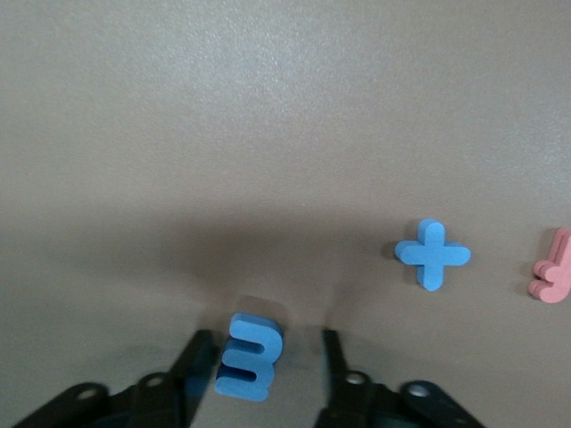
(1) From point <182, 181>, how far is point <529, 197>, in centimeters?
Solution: The distance is about 14.2 centimeters.
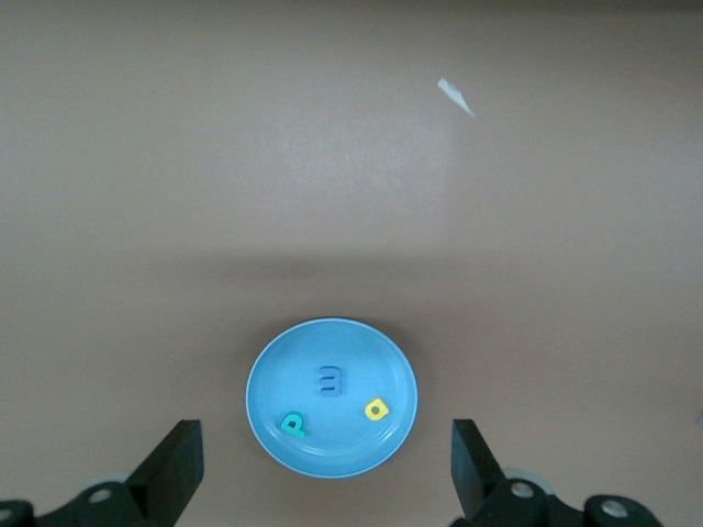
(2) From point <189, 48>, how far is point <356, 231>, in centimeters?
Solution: The distance is about 26.1 centimeters.
